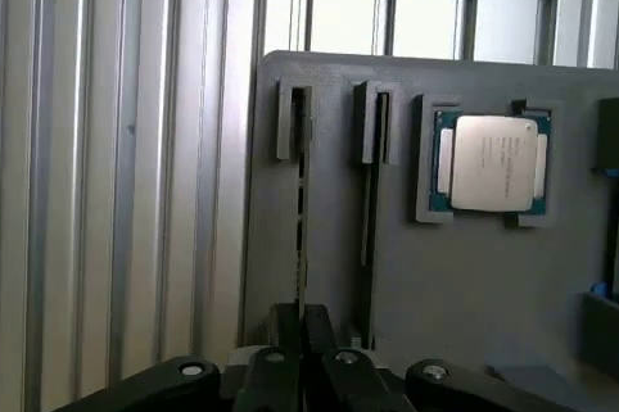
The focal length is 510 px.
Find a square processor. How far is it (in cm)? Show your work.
Pixel: (491, 155)
Opposite edges: (435, 159), (544, 166)
Span in pixels = √((544 − 435)² + (166 − 159)²) = 109 px
True span ≈ 5.0 cm
Depth = focal length × true span ÷ span in pixels = 510 × 5.0 ÷ 109 = 23.4 cm
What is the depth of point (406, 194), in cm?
23.5
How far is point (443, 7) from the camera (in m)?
0.24
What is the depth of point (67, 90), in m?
0.24
